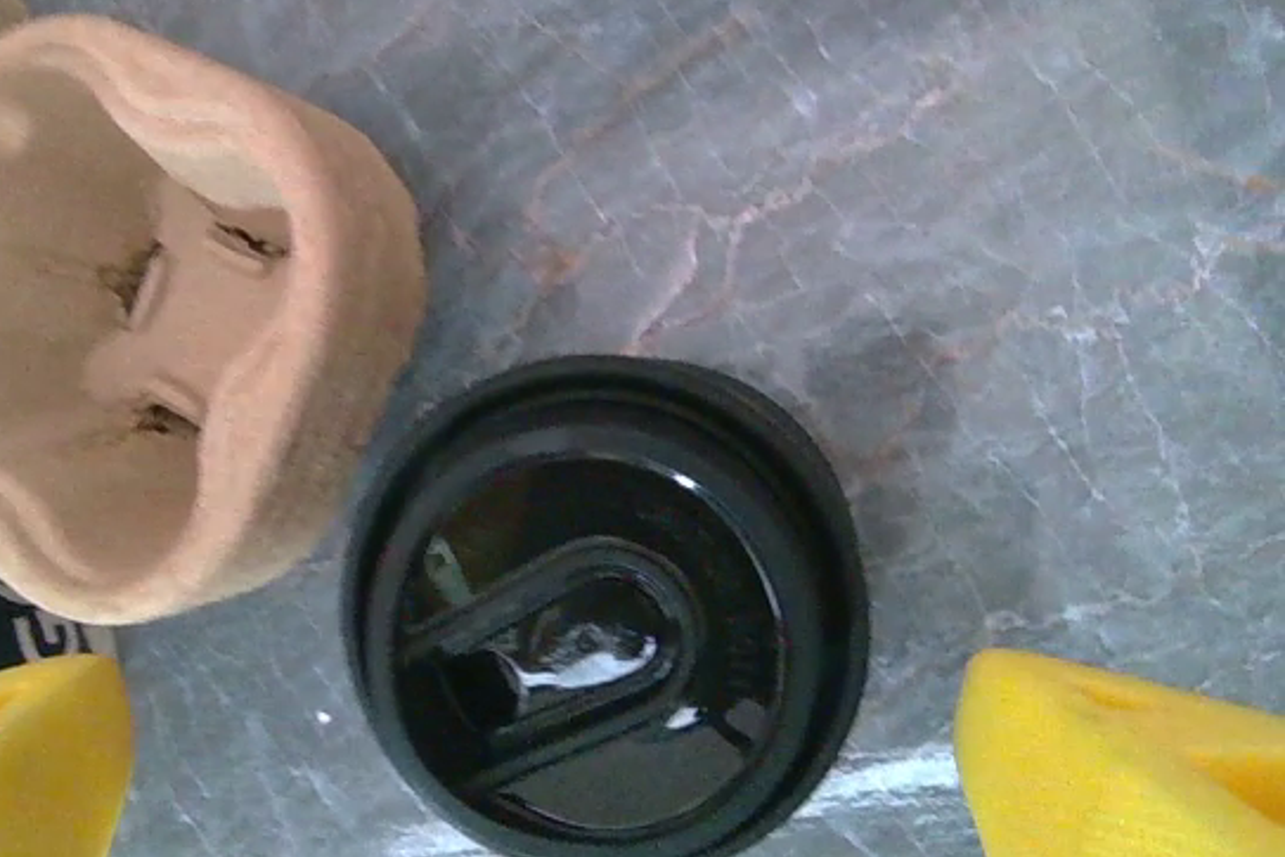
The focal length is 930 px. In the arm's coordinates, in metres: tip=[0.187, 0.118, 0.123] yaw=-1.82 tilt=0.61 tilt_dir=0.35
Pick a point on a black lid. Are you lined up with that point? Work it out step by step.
Black lid: at (609, 628)
Spot straight below the gripper: (663, 591)
Gap right in the picture ≈ -0.009 m
Gap up in the picture ≈ -0.006 m
Picture right, in the arm's axes = (cos(yaw), sin(yaw)) = (cos(-1.82), sin(-1.82)) = (-0.247, -0.969)
Picture up, in the arm's axes = (-sin(yaw), cos(yaw)) = (0.969, -0.247)
Move = gap right × picture right + gap up × picture up = -0.009 × (-0.247, -0.969) + (-0.006) × (0.969, -0.247) = (-0.004, 0.010) m
Goal = tip + move = (0.187, 0.118) + (-0.004, 0.010) = (0.183, 0.128) m
Length of the move = √((-0.004)² + 0.010²) = 0.011 m
Lined up (within 0.02 m)? 0.011 < 0.02, so yes
